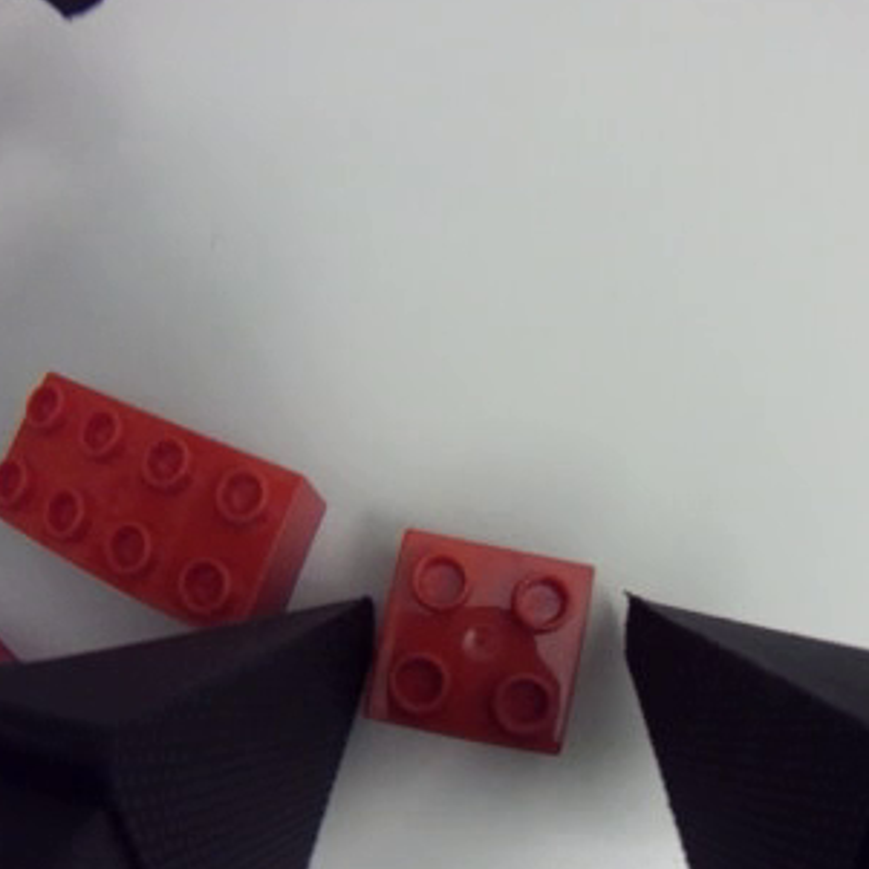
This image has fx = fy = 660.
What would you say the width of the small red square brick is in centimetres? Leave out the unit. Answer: 3
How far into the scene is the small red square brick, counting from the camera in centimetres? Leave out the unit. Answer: 10
